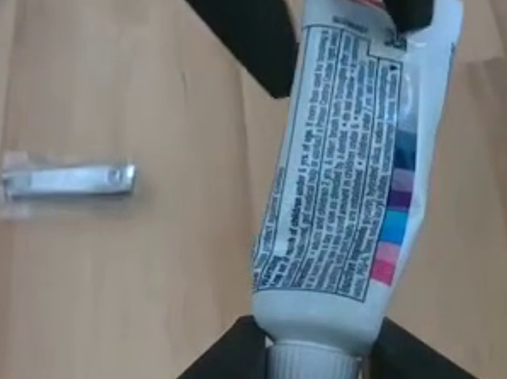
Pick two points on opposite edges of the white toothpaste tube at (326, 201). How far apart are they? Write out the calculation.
Actual size ≈ 2.7 cm
Edge pixels: (271, 191), (420, 219)
Apparent size = √((420 - 271)² + (219 - 191)²) = 152 px
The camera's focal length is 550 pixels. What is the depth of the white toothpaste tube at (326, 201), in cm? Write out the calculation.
Depth = focal length · actual size / apparent size = 550 · 2.7 / 152 = 9.8 cm
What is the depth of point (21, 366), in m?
0.252
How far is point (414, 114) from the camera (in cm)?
10.2
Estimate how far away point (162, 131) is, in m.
0.286
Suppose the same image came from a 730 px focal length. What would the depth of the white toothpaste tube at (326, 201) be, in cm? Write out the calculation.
Depth = focal length · actual size / apparent size = 730 · 2.7 / 152 = 13.0 cm
